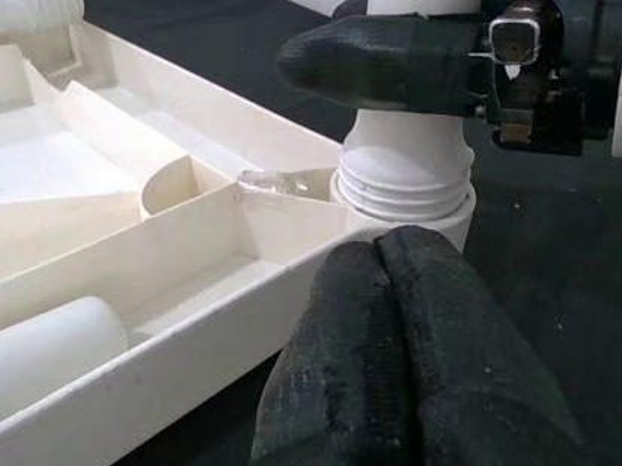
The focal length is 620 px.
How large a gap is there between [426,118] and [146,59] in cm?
23.7

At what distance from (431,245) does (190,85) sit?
0.962 ft

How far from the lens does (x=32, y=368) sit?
0.616 feet

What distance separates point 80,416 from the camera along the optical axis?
0.169 metres

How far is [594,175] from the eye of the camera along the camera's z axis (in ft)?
1.149

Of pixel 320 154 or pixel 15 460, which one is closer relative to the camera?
pixel 15 460

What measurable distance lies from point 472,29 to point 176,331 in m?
0.122

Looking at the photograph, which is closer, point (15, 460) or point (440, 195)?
point (15, 460)

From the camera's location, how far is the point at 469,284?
7.7 centimetres

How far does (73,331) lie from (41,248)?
2.70 inches

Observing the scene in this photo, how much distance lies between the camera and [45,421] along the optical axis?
0.161m

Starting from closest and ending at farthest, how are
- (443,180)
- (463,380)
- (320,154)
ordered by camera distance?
(463,380), (443,180), (320,154)

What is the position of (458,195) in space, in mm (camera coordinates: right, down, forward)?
(56, -14, 227)

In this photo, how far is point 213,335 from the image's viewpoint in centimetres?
19.2

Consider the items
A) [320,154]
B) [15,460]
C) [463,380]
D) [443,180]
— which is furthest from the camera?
[320,154]

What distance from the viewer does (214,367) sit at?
0.200 metres

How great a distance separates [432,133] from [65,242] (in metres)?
0.150

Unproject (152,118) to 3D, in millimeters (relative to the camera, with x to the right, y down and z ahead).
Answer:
(-98, -71, 383)

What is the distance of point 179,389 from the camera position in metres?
0.193

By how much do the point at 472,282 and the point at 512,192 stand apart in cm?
27.2

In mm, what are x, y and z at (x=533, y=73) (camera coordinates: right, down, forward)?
(62, -44, 164)

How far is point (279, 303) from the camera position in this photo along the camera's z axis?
0.687ft
